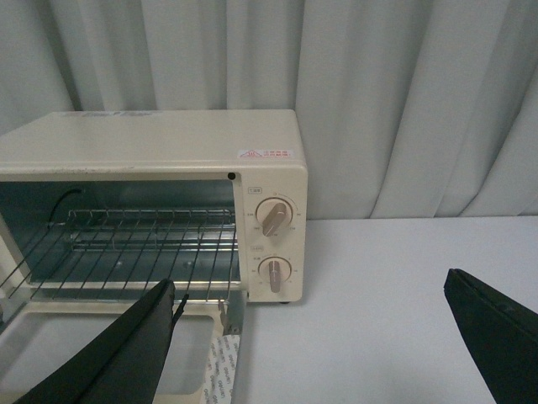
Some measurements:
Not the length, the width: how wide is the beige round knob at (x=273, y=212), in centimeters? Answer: 3.5 cm
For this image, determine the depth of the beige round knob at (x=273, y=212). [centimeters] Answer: 32.7 cm
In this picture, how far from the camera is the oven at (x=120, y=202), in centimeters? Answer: 52.5 cm
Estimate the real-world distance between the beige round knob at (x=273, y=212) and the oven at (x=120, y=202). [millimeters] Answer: 310 mm
